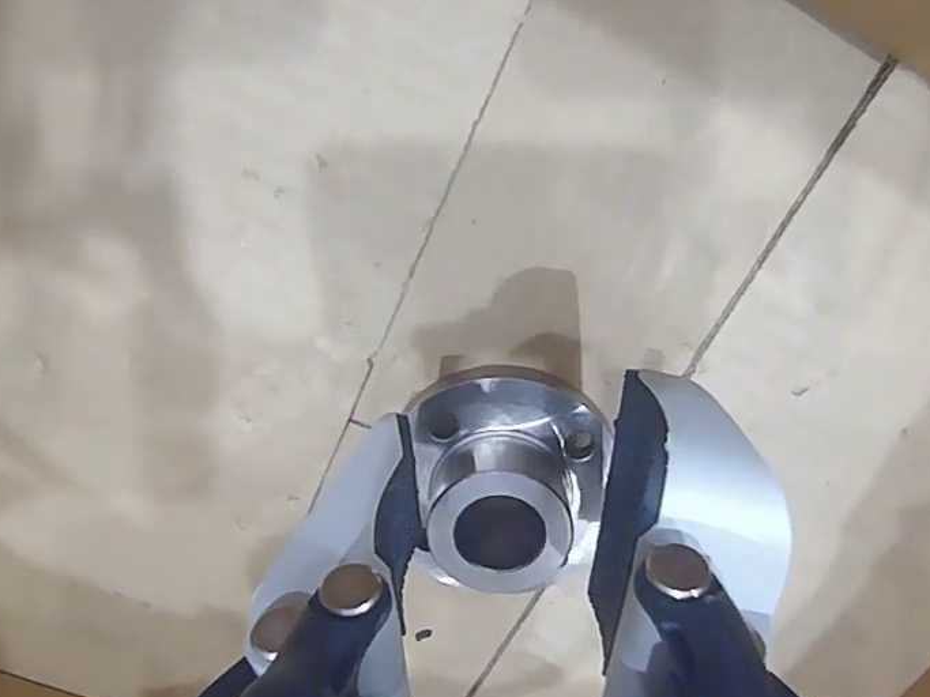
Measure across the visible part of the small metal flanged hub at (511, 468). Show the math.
True size ~ 4.4 cm
Opposite edges: (502, 366), (524, 591)
Apparent size = sqrt((524 - 502)**2 + (591 - 366)**2) = 226 px
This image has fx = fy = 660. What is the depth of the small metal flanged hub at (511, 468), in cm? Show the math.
Depth = focal length * true size / apparent size = 660 * 4.4 / 226 = 12.8 cm
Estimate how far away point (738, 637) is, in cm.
8.0
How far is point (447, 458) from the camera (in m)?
0.119
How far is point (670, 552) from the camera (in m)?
0.089
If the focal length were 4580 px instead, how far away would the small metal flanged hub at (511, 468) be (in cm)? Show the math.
Depth = focal length * true size / apparent size = 4580 * 4.4 / 226 = 89.2 cm
